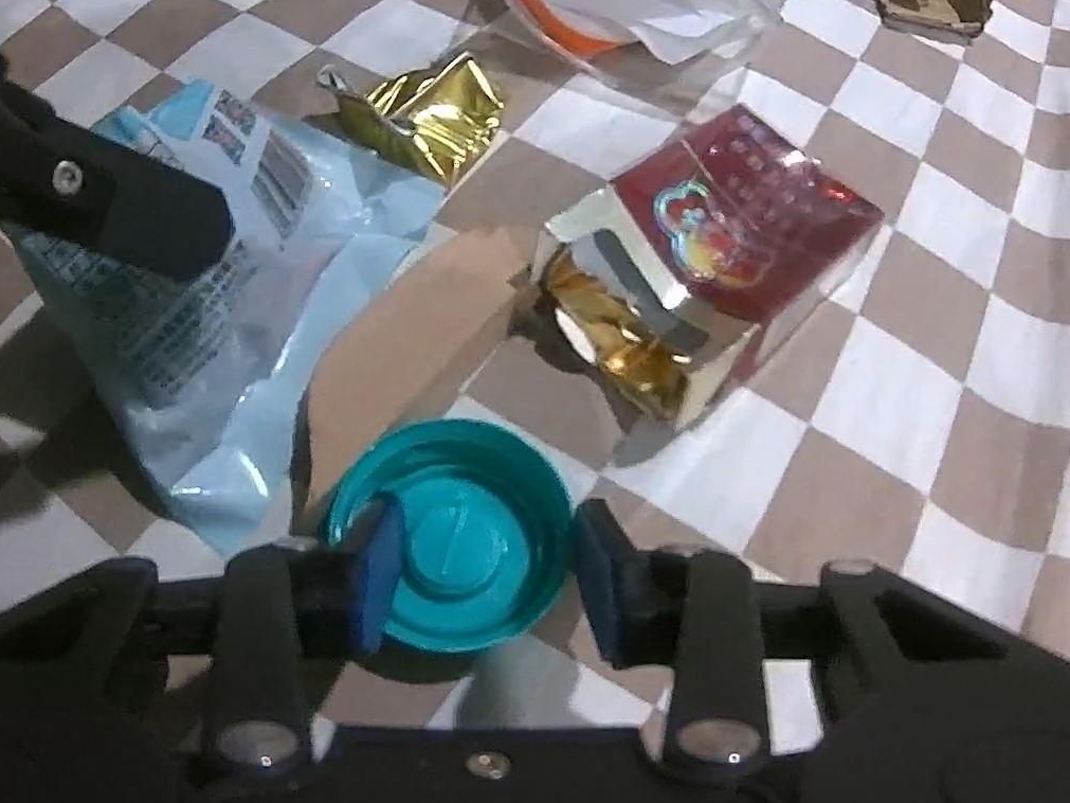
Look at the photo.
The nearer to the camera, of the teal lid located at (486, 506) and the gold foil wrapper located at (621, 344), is the teal lid.
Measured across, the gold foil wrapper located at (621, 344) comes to 0.6 in.
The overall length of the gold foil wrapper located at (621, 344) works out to 1.8 in.
